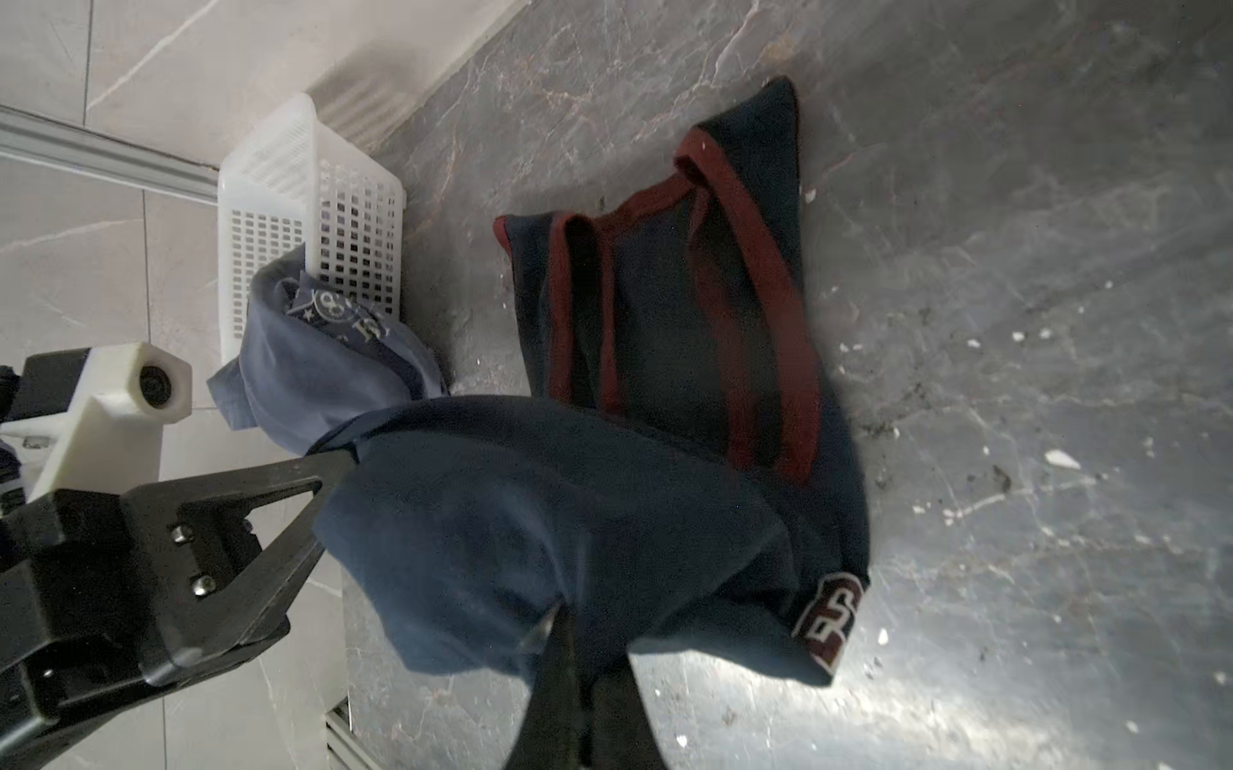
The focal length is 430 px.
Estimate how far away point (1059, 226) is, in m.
0.165
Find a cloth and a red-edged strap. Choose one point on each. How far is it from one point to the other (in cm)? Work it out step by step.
Cloth: pixel (331, 362), depth: about 34.6 cm
Red-edged strap: pixel (781, 303), depth: about 21.8 cm
Difference across the image: about 30.5 cm
Depth difference = 34.6 - 21.8 = 12.8 cm
Straight-line distance = sqrt(difference across the image^2 + depth difference^2) = sqrt(30.5^2 + 12.8^2) = 33.1 cm
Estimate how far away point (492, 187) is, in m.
0.373
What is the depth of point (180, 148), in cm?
53.3
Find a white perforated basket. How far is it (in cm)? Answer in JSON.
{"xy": [336, 194], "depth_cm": 38.9}
